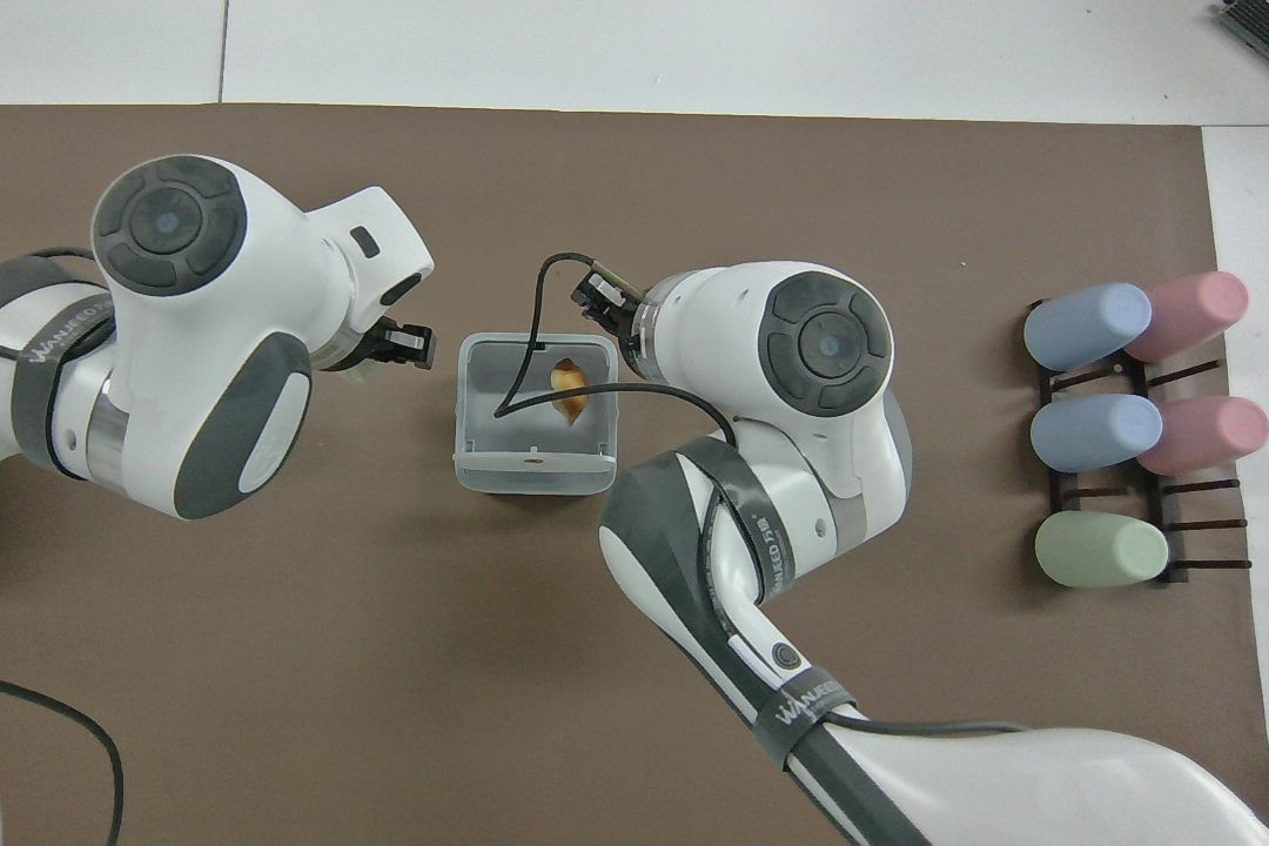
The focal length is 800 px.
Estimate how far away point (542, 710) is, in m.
0.844
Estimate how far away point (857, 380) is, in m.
0.394
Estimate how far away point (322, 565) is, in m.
0.857
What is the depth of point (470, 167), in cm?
92.4
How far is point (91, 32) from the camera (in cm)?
94.3
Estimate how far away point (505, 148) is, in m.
0.926
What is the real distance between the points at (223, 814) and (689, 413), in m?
0.637
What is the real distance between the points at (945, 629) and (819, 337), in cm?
60.1
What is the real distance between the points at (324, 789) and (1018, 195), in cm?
100.4
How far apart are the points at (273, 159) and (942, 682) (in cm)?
93.6
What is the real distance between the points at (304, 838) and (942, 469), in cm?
77.7
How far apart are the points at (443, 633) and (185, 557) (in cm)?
28.5
